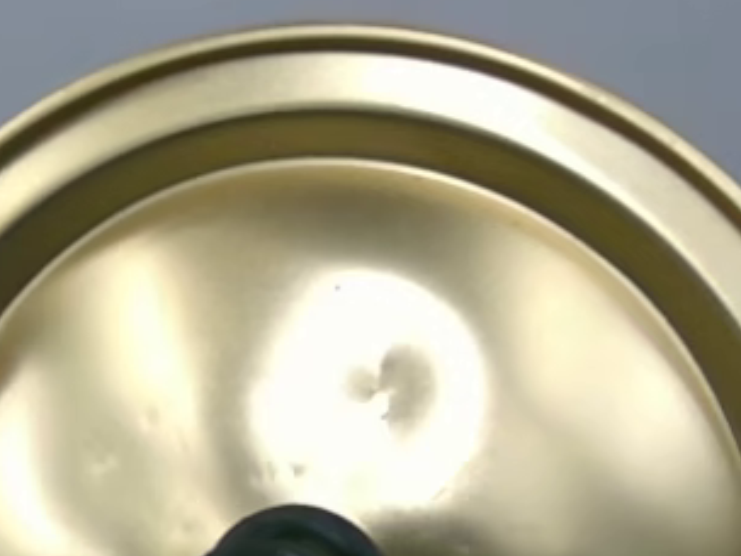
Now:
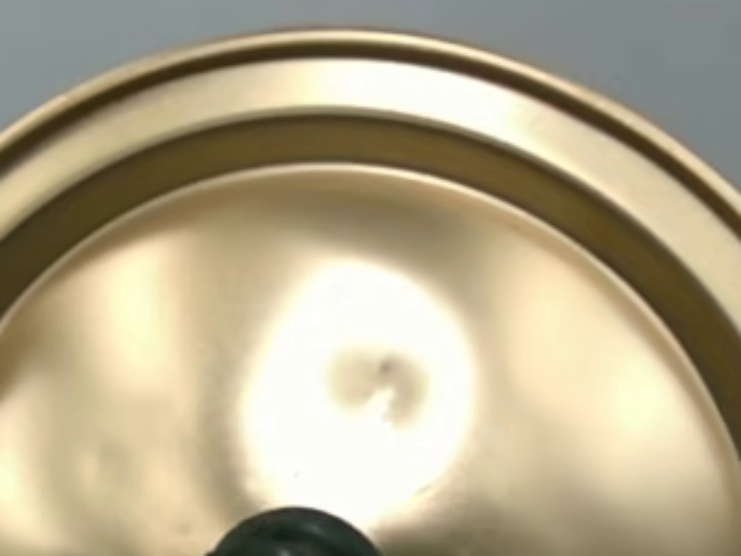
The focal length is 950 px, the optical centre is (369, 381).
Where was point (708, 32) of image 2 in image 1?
out of view
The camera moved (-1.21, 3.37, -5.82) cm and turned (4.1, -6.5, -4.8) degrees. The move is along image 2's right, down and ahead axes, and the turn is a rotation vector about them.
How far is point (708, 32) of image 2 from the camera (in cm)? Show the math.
Same point in image 1: out of view, so can't triangulate
Estimated depth ≈ 35.4 cm
